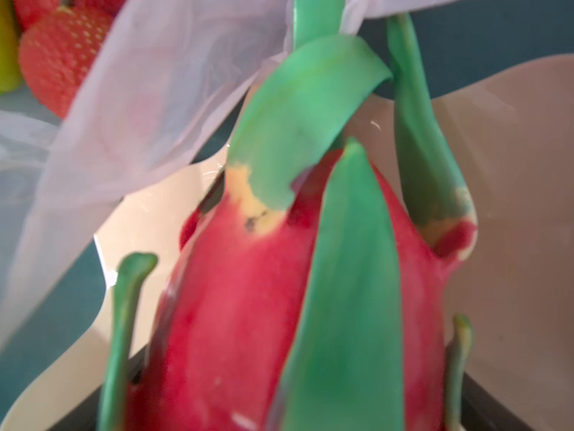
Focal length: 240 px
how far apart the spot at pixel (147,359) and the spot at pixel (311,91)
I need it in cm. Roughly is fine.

8 centimeters

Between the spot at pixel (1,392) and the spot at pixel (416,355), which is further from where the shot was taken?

The spot at pixel (1,392)

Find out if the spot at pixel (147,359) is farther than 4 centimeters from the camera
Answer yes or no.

Yes

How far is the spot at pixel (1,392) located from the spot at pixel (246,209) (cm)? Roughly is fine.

23 centimeters

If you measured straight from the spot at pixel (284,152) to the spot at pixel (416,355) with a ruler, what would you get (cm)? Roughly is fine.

6 centimeters

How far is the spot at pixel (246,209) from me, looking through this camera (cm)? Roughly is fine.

6 centimeters

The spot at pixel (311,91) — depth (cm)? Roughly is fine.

7 centimeters

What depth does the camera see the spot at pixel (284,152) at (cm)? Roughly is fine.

6 centimeters

